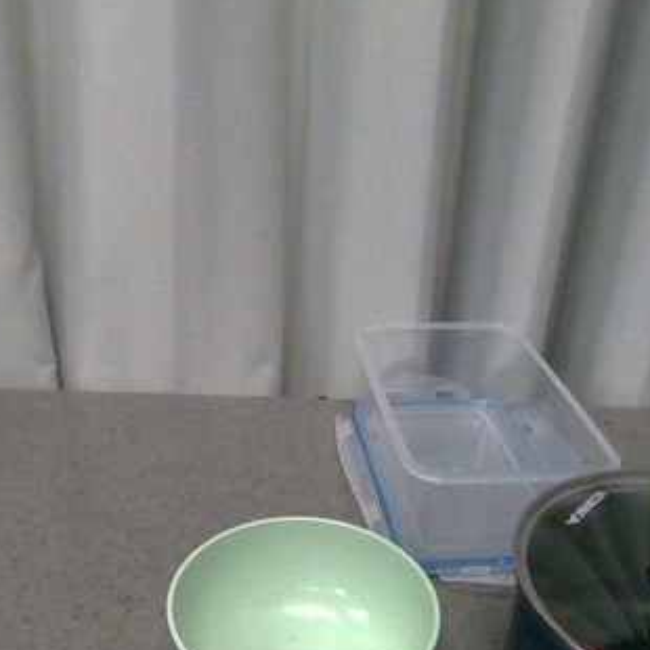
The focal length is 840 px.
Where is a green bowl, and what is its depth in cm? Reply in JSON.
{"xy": [302, 619], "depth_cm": 46.1}
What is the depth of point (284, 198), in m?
0.626
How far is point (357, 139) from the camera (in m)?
0.603
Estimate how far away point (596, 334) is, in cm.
68.5
